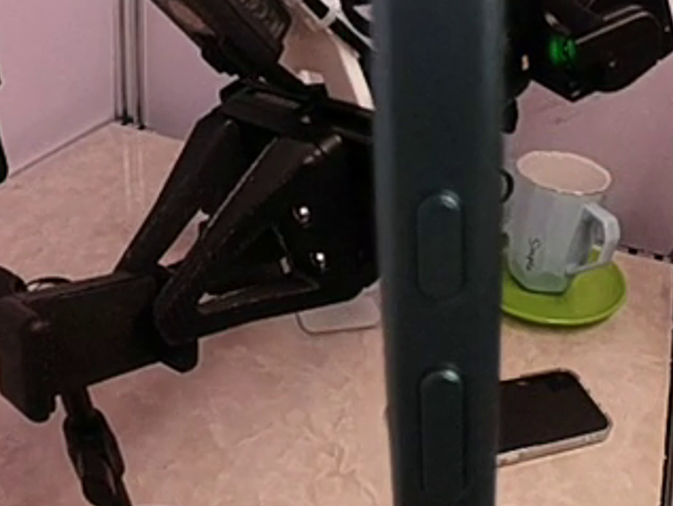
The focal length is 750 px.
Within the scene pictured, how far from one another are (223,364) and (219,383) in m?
0.020

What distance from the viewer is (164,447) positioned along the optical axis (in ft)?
1.608

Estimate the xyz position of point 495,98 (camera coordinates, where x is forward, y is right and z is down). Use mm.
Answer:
(43, 9, -9)

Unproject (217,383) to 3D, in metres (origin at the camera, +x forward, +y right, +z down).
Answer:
(0.550, -0.089, 0.097)

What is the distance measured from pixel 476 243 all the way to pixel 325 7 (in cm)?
21.3

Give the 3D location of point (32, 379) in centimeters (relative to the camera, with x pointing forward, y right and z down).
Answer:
(23.6, -10.2, 4.3)

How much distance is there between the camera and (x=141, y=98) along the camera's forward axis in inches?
39.28

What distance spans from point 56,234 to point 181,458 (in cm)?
31.9

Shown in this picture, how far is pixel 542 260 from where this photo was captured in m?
0.634

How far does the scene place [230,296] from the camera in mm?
265

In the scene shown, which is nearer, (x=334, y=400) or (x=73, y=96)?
(x=334, y=400)

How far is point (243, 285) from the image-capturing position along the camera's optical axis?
0.268 m

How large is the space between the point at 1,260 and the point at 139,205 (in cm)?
16.5

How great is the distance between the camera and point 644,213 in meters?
0.800

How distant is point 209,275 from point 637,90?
0.626 m

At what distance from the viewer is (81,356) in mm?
246

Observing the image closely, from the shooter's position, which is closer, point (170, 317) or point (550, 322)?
point (170, 317)

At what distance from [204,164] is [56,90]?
26.85 inches

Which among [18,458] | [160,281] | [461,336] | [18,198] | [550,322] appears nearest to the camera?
[461,336]

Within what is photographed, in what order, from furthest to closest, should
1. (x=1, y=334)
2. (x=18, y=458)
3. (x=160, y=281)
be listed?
(x=18, y=458), (x=160, y=281), (x=1, y=334)

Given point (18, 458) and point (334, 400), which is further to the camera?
point (334, 400)

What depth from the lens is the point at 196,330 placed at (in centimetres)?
26.1

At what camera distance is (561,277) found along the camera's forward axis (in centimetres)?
64.2
